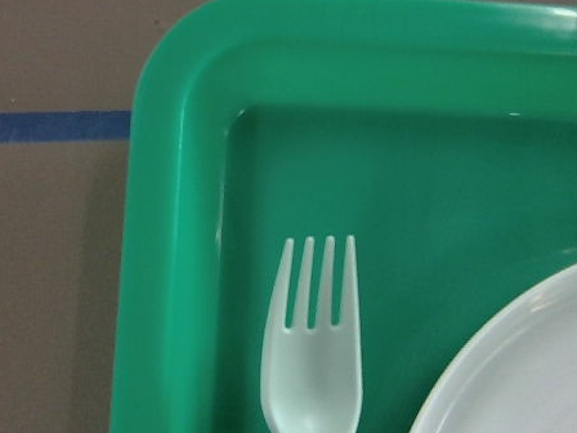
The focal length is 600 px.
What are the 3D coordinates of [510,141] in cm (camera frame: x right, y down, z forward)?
(7.2, -2.4, 19.5)

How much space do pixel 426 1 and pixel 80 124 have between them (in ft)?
0.364

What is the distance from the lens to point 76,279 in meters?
0.185

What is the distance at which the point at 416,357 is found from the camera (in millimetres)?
187

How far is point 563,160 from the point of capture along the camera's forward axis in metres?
0.196

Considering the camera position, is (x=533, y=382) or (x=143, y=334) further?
(x=533, y=382)

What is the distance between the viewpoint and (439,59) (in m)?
0.170

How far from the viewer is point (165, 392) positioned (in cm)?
15.2

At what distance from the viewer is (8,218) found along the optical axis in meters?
0.185

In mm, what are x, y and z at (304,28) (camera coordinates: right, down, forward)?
(4, -51, 163)

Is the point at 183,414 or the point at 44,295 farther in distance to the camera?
the point at 44,295

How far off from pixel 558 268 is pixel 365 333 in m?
0.065

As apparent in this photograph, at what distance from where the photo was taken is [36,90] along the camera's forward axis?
19.0cm

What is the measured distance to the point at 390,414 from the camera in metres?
0.184

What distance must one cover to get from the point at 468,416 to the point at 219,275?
0.085 m

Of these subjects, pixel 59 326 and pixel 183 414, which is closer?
pixel 183 414

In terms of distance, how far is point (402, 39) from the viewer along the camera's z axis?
164 mm

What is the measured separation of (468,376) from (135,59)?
14.1 cm

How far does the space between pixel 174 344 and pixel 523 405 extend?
0.106m

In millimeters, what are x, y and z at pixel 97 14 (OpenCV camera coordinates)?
(-62, -66, 194)

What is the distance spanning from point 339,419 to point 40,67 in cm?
14.1
